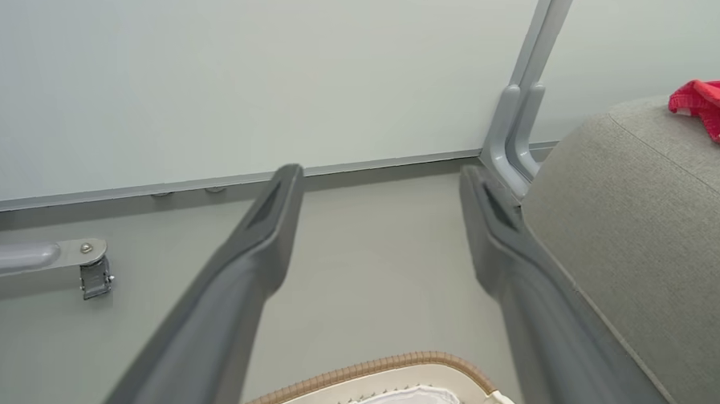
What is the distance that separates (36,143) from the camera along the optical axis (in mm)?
534

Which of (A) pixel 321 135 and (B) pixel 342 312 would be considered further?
(A) pixel 321 135

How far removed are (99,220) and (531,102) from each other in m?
0.844

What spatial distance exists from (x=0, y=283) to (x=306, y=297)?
1.445 feet

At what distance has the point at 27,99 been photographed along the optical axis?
492 mm

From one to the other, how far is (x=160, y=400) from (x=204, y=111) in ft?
1.931

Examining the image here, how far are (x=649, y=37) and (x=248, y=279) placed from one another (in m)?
1.034

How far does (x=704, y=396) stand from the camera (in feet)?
1.350

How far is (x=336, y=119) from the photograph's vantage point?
67.2 cm

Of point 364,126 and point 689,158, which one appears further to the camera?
point 364,126

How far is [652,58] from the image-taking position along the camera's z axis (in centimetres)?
83.2

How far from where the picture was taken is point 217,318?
6.9 centimetres

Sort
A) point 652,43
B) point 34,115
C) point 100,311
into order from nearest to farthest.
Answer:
1. point 34,115
2. point 100,311
3. point 652,43

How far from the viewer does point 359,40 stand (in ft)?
1.916

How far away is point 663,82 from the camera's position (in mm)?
901

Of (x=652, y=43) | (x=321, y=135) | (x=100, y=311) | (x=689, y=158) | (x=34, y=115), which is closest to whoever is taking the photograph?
(x=689, y=158)

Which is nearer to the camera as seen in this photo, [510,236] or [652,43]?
[510,236]

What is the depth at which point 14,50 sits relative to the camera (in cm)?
44.7

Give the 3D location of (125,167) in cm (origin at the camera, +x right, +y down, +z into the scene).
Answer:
(-36.0, -5.4, 60.3)

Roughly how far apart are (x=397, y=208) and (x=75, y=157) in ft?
1.783

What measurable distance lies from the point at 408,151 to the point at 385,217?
0.460ft

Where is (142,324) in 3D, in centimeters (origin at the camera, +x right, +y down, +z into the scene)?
(-29.9, 16.8, 56.3)

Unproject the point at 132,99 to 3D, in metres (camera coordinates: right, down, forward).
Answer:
(-0.317, -0.143, 0.536)
